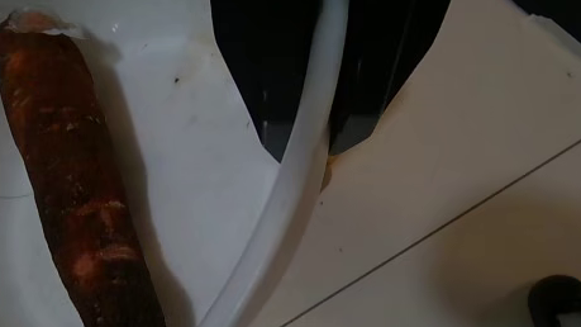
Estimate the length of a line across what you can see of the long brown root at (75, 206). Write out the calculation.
True size ≈ 2.2 cm
Endpoints: (41, 218), (125, 191)
Size in pixels = √((125 − 41)² + (218 − 191)²) = 88 px
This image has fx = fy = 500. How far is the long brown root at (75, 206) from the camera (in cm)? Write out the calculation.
Distance from the camera = focal length × true size / size in pixels = 500 × 2.2 / 88 = 12.5 cm
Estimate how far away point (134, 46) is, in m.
0.156
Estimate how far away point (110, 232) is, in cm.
12.4
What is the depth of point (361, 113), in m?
0.074
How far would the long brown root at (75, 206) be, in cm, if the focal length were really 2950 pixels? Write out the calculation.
Distance from the camera = focal length × true size / size in pixels = 2950 × 2.2 / 88 = 73.8 cm
